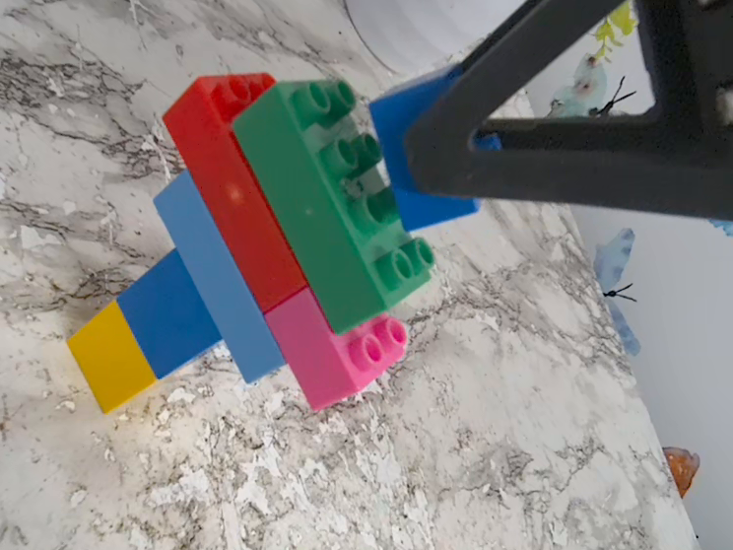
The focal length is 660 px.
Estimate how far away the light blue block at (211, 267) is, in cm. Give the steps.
Actual span ≈ 5.7 cm
Edge pixels: (169, 185), (266, 374)
Apparent span = √((266 - 169)² + (374 - 185)²) = 212 px
Depth = focal length · actual span / apparent span = 660 · 5.7 / 212 = 17.7 cm
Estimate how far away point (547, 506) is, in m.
0.471
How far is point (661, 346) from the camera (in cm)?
75.7
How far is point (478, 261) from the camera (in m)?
0.537
